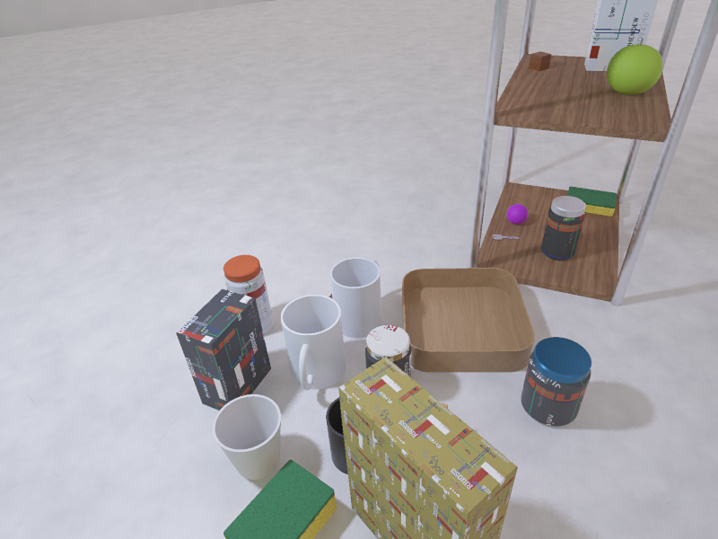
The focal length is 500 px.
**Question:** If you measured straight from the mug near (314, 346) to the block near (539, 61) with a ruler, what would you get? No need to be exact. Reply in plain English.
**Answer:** It's about 0.67 m.

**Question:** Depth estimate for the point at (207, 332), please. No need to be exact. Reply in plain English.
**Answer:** Estimated at 0.65 m.

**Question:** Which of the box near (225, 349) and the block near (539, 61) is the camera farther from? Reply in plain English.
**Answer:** The block, I'd say.

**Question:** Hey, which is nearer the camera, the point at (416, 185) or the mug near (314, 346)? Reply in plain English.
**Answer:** I'd say the mug near (314, 346).

